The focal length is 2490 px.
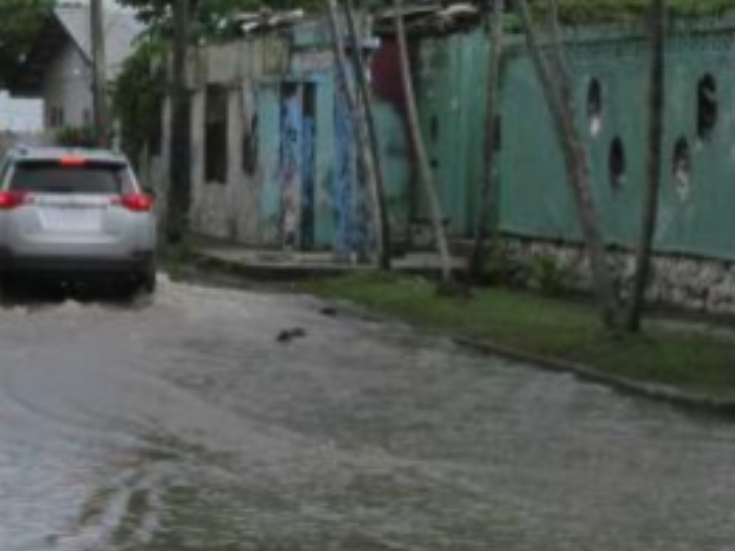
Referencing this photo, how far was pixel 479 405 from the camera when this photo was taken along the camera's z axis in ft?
57.9

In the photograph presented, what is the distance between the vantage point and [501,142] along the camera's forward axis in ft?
108

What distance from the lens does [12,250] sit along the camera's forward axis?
25.8 meters

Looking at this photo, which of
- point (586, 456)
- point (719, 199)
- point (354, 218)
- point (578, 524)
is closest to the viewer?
point (578, 524)

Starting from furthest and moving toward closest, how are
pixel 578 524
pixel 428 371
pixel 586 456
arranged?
1. pixel 428 371
2. pixel 586 456
3. pixel 578 524

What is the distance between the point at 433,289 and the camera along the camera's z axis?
28753 millimetres

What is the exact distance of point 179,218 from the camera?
1652 inches

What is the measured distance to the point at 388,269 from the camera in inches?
1255

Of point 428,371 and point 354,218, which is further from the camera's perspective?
point 354,218

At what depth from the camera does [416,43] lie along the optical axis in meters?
36.7

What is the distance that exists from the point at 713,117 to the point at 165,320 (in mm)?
6362

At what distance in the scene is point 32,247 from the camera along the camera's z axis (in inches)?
1016

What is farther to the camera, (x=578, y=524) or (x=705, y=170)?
(x=705, y=170)

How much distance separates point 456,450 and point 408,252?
69.3ft

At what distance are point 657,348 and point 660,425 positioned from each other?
412 cm

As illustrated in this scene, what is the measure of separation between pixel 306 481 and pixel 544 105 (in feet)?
59.2

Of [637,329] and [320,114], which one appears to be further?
[320,114]

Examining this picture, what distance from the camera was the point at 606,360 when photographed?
66.5ft

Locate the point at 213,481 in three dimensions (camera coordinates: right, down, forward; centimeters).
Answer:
(-84, 112, 1350)

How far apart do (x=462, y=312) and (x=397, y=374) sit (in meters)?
6.05

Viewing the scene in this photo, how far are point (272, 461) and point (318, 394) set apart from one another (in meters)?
3.81

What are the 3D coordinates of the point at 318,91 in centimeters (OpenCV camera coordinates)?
(-75, -280, 3796)

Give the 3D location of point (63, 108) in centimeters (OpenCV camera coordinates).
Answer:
(-929, -510, 7608)
